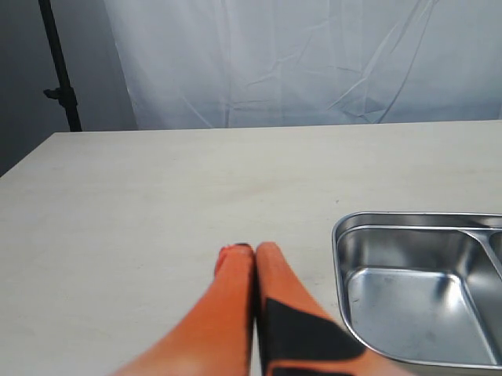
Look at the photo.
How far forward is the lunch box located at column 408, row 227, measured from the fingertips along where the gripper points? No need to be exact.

Approx. 22 cm

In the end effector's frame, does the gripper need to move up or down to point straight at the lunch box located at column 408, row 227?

Down

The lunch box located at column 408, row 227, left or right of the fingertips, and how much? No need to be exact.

14 cm to the right

